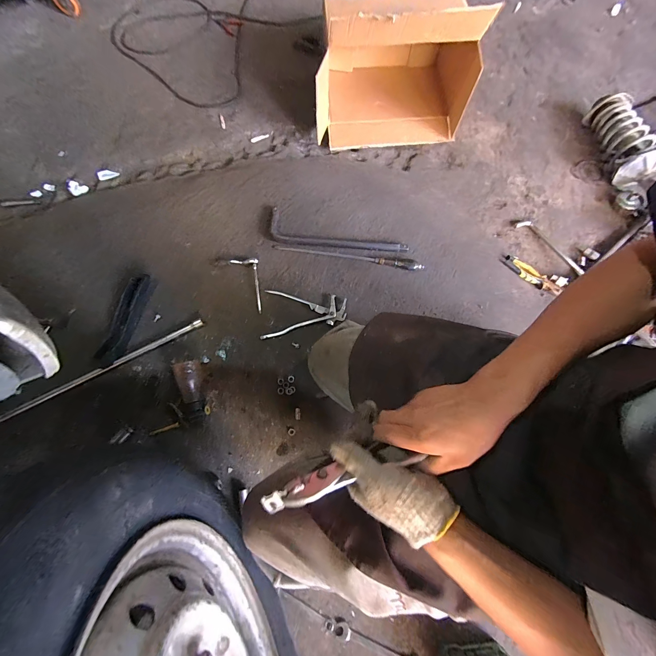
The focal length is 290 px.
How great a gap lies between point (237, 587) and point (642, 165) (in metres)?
1.57

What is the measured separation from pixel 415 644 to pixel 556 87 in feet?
6.27

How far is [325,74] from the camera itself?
1.03 m

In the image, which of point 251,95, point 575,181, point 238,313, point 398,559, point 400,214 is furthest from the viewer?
point 251,95

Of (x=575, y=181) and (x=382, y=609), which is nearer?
(x=382, y=609)

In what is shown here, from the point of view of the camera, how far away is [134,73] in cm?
127.5

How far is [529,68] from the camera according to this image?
126.1 cm

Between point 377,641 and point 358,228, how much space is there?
1016 millimetres

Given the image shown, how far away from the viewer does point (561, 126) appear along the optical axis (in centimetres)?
111.1

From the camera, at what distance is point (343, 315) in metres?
0.82

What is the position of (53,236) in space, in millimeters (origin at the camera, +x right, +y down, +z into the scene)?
(-951, -318, 1015)

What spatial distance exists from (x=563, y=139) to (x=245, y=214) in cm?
121.0

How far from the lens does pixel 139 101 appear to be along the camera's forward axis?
4.028ft

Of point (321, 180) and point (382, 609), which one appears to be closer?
point (382, 609)

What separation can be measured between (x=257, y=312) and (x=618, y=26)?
2.05m

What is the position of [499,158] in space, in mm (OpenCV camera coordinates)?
(643, -638, 1102)

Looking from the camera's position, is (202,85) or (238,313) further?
(202,85)

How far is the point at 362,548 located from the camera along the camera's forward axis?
377 millimetres

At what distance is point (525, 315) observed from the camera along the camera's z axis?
822 millimetres

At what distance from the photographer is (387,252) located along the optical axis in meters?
0.88

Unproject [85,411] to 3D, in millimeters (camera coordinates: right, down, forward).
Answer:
(-602, 207, 727)

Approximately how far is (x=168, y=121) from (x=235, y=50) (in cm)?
47.8

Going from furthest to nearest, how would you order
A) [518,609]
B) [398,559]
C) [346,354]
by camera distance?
1. [346,354]
2. [398,559]
3. [518,609]
